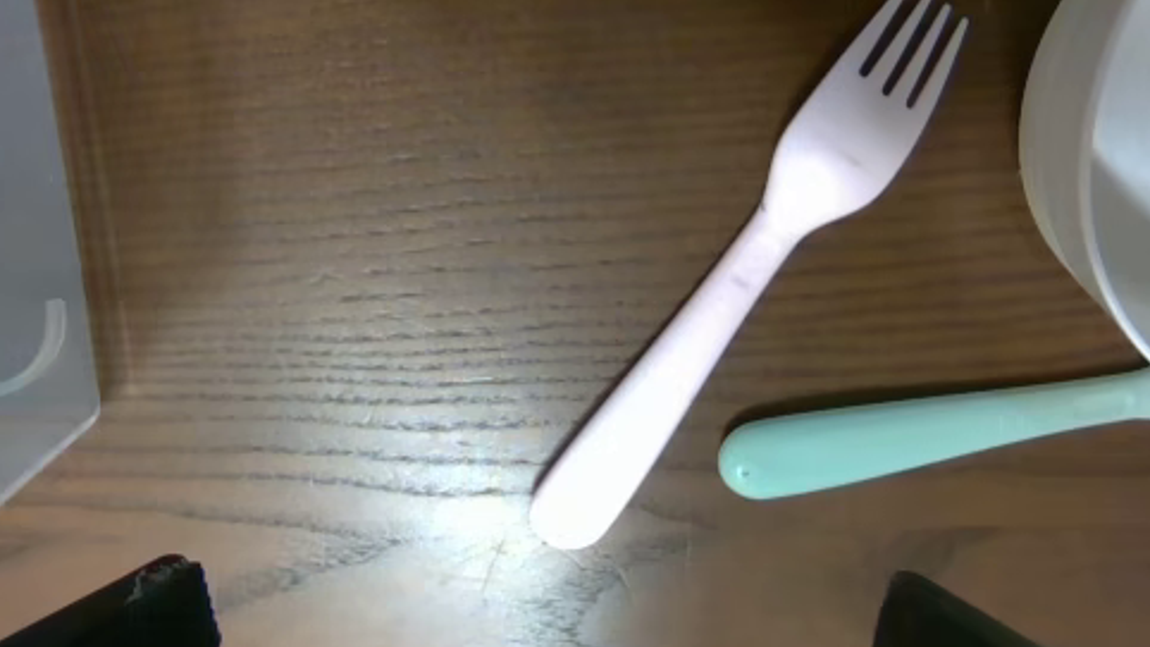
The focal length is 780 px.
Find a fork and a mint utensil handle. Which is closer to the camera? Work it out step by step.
Fork: pixel (850, 137), depth ≈ 16.7 cm
Mint utensil handle: pixel (795, 454), depth ≈ 19.9 cm
Comparison: 16.7 < 19.9
Closer to the camera: fork
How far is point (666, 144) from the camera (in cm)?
18.0
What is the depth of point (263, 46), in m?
0.179
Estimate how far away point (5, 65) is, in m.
0.175
